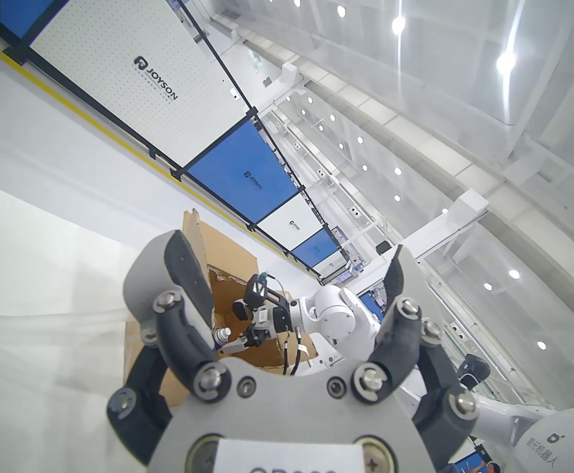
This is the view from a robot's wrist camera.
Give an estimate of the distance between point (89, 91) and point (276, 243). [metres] 3.42 meters.
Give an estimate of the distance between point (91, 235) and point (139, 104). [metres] 2.02 meters.
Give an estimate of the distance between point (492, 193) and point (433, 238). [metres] 2.15 meters.
